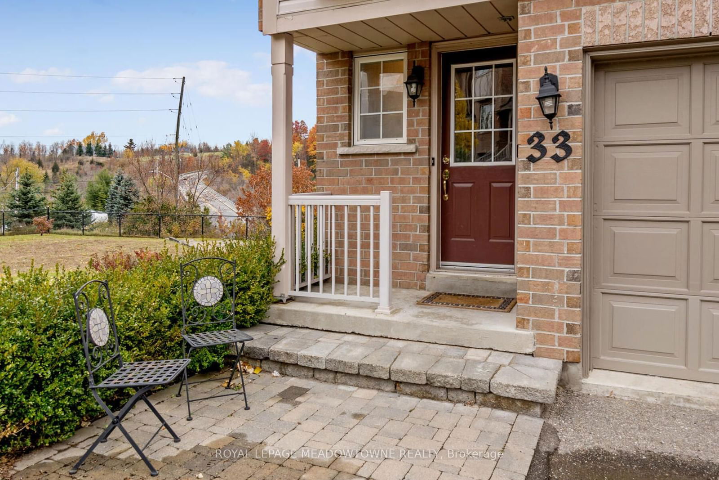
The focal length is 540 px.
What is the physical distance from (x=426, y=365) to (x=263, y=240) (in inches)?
80.0

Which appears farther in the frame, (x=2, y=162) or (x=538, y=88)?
(x=2, y=162)

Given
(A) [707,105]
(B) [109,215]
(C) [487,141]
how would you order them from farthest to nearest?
(B) [109,215]
(C) [487,141]
(A) [707,105]

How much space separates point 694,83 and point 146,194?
17.7 metres

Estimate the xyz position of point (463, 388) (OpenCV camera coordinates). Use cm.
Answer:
(67, 95, 345)

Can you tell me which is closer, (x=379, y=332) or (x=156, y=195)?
(x=379, y=332)

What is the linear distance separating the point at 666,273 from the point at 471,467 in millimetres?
2004

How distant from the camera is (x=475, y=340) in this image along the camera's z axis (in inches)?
156

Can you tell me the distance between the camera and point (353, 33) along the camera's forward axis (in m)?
4.95

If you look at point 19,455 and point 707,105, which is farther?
point 707,105

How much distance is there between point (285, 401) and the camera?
3539 mm

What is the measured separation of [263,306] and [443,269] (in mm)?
1917

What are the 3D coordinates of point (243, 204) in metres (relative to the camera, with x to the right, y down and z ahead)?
(-3.26, -1.01, 15.18)

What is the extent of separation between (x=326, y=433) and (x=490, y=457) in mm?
902

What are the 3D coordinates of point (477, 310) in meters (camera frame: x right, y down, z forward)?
(0.98, 0.59, 4.52)

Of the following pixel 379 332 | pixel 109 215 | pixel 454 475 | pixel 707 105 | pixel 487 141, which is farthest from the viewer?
pixel 109 215

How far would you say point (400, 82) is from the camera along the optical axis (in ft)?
18.2

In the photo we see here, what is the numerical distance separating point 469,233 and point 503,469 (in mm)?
3011

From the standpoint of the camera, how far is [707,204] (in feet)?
11.5

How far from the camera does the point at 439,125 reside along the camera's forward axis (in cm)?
538

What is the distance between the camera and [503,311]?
4465 millimetres

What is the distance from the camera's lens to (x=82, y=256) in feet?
44.7

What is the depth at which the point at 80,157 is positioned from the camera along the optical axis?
21.8 metres
